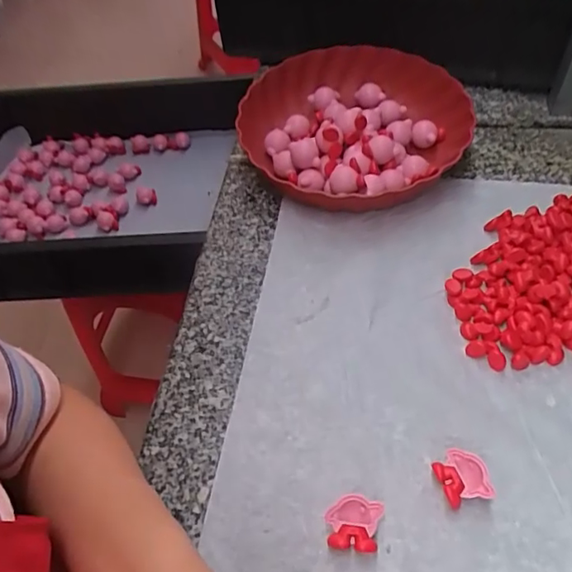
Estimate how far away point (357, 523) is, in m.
0.34
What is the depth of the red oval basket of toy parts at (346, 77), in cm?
57.6
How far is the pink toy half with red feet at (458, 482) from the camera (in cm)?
35.4
